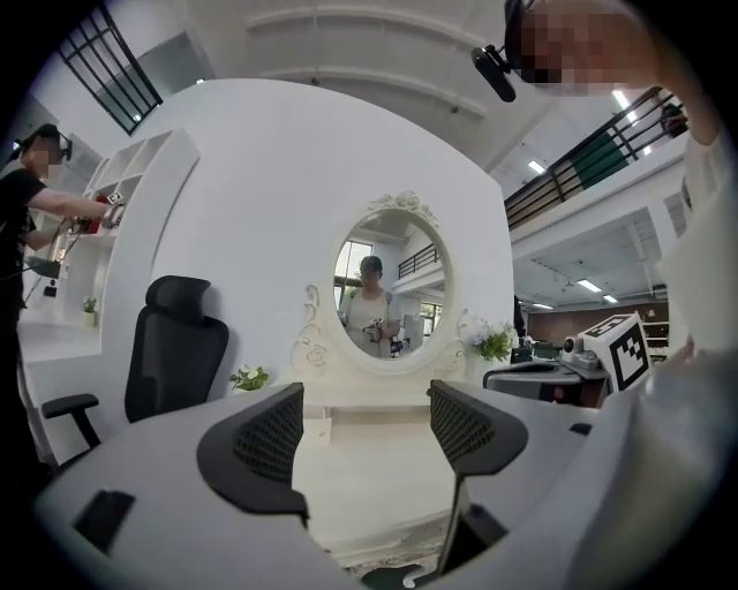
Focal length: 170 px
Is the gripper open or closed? It is open.
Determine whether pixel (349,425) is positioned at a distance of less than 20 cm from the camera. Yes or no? no
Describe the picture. A gripper faces a white vanity with an oval mirror reflecting a person in a cap, with a black office chair and another person at white shelves to the left.
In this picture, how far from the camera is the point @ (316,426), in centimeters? around 33.8 cm
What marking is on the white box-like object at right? It has a black and white square marker pattern.
